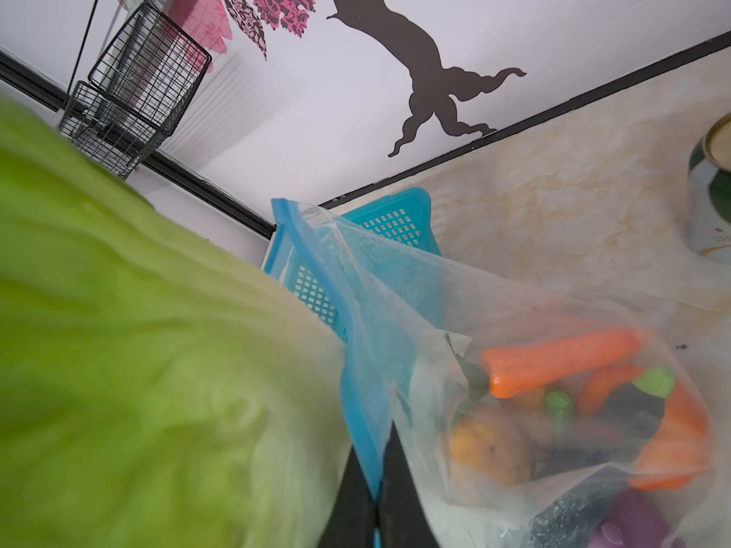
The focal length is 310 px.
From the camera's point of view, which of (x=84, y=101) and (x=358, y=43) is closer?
(x=358, y=43)

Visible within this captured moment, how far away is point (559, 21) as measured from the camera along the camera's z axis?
35.8 centimetres

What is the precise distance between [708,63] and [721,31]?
2.50 inches

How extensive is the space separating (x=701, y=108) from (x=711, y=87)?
0.024 meters

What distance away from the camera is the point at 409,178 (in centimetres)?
56.1

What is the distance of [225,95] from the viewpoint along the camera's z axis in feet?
1.781

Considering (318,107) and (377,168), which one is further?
(377,168)

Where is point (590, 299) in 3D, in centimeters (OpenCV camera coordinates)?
(22.6, 2.4, 30.1)

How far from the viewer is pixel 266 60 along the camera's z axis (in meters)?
0.475

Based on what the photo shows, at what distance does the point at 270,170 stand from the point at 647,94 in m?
0.648

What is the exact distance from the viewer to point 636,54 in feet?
1.189

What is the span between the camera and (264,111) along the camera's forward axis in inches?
22.00

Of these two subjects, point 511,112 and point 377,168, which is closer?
point 511,112

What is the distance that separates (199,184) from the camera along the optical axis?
758 mm

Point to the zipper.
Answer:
(328, 281)

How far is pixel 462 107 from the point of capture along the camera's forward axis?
474mm

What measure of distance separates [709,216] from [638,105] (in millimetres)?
204

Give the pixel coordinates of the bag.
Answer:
[496,304]

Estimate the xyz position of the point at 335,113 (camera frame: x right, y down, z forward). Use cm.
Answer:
(-5.3, -26.6, 53.4)
